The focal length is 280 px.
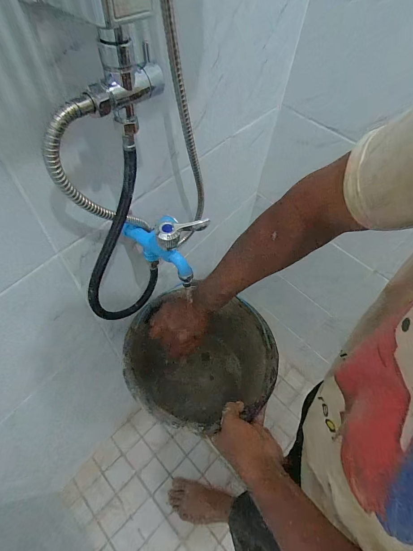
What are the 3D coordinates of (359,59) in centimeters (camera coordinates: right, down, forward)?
(25.2, -35.7, 46.2)

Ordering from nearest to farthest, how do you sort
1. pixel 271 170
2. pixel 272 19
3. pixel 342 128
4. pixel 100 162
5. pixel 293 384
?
pixel 100 162
pixel 272 19
pixel 342 128
pixel 271 170
pixel 293 384

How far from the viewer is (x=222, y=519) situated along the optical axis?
830mm

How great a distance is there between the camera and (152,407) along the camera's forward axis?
430mm

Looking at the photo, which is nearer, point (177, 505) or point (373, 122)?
point (373, 122)

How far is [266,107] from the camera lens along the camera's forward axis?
0.554m

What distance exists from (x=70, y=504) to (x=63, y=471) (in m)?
0.090

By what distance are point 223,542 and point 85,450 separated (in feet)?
1.592

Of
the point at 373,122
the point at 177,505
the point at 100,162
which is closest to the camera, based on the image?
the point at 100,162

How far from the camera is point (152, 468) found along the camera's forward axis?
91.6 cm

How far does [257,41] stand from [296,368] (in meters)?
1.003

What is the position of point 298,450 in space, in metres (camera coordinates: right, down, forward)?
(0.268, 0.509, 0.811)

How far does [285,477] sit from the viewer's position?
0.346 m

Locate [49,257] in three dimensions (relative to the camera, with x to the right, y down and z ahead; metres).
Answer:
(-0.195, -0.022, 0.348)

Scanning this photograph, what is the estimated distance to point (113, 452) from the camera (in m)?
0.918

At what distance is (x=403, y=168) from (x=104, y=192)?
317mm

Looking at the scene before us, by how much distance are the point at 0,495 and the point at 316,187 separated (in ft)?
2.801

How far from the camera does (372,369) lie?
0.264 m

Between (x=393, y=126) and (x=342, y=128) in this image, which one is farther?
(x=342, y=128)

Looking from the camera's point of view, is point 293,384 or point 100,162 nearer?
point 100,162

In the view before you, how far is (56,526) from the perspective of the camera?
757 millimetres

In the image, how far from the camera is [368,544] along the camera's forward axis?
0.268 m

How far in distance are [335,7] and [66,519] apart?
1.286 meters
